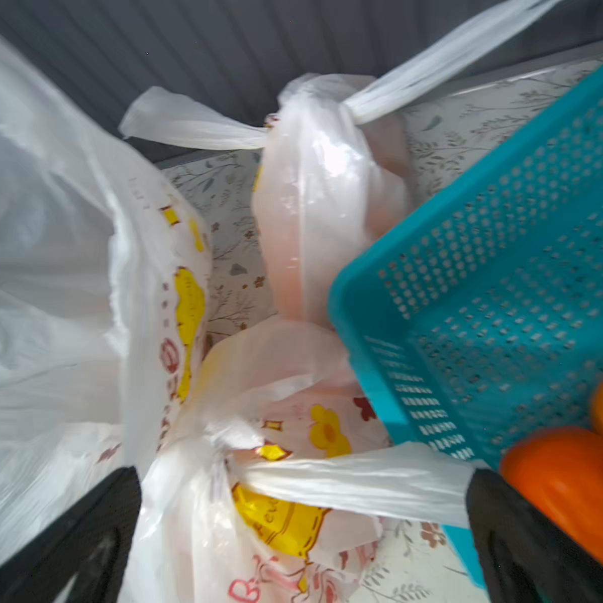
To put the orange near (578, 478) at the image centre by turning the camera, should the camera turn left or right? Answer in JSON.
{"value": "right"}
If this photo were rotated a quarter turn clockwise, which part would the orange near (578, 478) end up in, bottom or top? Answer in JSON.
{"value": "bottom"}
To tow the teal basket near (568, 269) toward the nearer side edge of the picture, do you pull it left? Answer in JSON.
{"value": "no"}
